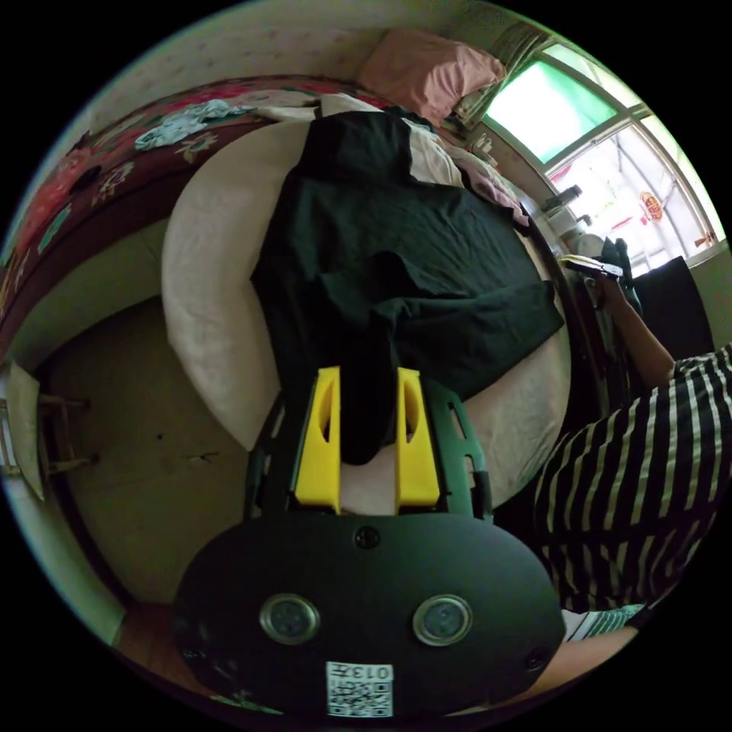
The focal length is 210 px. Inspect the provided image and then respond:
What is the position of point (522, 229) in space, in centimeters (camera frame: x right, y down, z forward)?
(57.5, -52.9, 56.8)

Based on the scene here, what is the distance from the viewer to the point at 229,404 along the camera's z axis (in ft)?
0.603

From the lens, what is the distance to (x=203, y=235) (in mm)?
192

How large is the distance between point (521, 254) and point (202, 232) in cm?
80.1

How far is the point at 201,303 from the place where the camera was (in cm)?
18.5

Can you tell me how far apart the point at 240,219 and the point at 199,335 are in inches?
6.81

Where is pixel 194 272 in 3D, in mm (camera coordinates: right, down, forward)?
(-204, -116, 185)

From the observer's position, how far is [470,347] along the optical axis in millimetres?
300

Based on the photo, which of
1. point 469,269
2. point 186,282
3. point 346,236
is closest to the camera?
point 186,282

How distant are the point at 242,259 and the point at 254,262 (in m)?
0.016

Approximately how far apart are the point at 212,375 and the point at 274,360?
68 mm

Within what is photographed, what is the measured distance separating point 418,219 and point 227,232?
327mm

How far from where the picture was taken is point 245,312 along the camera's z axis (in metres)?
0.203

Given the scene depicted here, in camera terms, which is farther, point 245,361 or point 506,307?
point 506,307

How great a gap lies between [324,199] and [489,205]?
0.587m

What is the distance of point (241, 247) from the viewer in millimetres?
211

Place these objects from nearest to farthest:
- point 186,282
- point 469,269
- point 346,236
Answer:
1. point 186,282
2. point 346,236
3. point 469,269

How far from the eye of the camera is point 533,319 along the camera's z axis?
0.433 metres

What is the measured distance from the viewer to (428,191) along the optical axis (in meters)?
0.368

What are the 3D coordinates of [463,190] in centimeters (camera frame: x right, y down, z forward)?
(24.8, -47.4, 40.6)

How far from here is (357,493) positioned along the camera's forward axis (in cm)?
21.5

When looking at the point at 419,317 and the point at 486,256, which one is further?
the point at 486,256

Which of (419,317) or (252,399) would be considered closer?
(252,399)
